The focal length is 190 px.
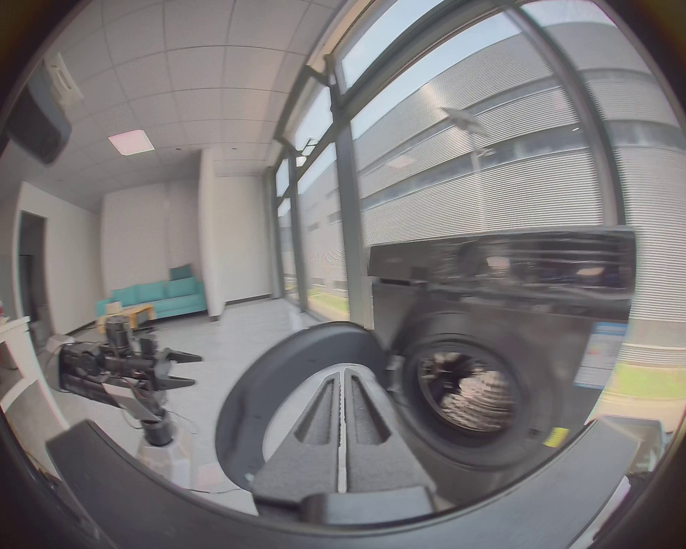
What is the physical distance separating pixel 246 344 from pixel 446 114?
102.74 inches

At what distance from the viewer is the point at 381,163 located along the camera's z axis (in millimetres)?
1181

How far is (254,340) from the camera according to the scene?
6.635ft

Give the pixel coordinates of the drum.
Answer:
(469, 390)

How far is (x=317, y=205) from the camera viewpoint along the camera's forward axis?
2.143 m

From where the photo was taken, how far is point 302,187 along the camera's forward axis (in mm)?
2523

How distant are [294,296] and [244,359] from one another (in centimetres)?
188.1

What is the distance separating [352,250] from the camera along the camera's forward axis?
4.748 ft

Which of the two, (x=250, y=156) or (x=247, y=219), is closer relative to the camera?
(x=250, y=156)

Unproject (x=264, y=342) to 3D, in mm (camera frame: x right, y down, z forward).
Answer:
(-878, 778, 1934)

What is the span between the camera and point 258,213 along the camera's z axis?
3.993m

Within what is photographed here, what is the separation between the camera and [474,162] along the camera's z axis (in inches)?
26.01

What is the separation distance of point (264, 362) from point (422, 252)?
358 mm

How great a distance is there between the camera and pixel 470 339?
0.305 m

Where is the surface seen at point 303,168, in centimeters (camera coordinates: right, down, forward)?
(-51.6, -141.6, 225.8)

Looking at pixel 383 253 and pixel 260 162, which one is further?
pixel 260 162

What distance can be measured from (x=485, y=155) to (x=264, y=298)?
452.1 cm

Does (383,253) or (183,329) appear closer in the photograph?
(383,253)
